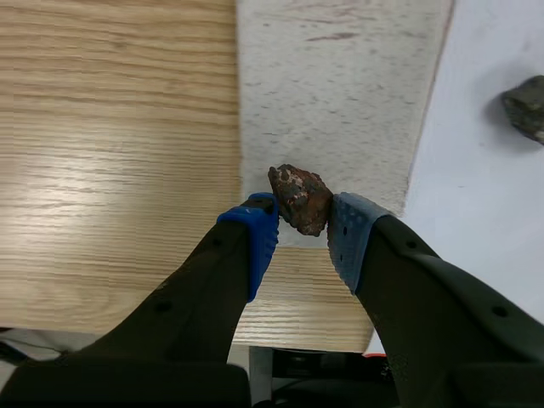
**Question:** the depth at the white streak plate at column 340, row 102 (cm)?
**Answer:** 10.7 centimetres.

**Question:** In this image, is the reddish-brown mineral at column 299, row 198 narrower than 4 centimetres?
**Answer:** Yep.

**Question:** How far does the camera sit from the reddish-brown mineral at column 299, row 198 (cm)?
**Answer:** 12.7 centimetres.

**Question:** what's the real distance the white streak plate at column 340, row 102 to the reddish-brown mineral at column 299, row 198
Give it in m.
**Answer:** 0.038 metres.

